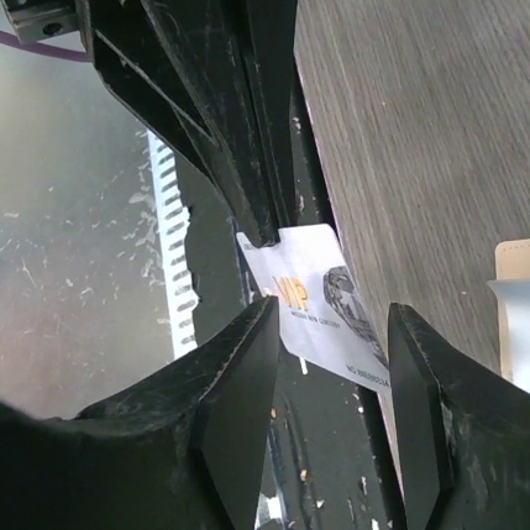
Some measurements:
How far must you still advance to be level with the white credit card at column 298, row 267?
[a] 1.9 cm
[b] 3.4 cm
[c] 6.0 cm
a
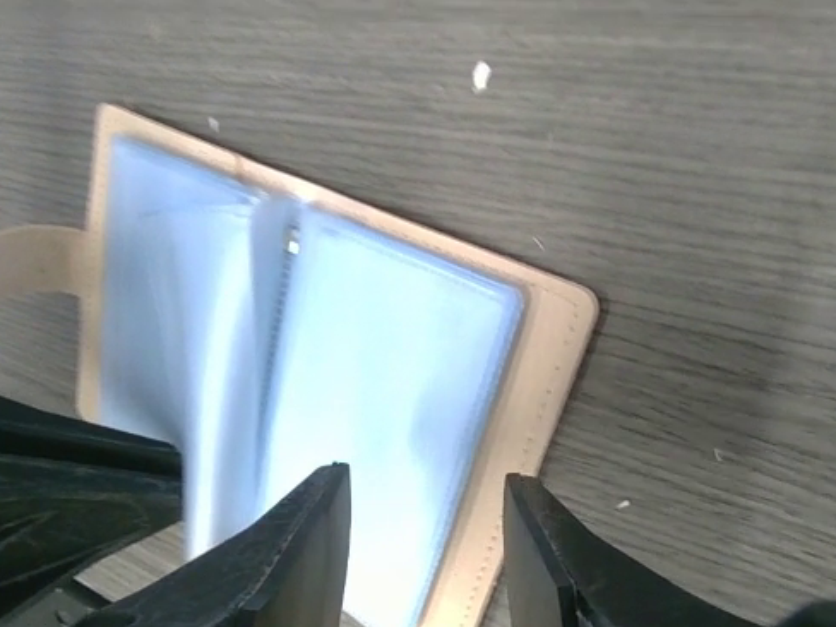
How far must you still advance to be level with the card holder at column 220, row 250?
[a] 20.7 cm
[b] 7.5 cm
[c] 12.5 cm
b
